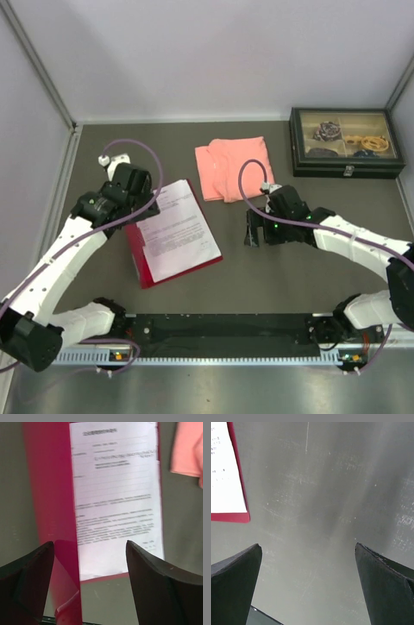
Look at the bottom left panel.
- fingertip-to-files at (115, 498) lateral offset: Right 0.051 m.
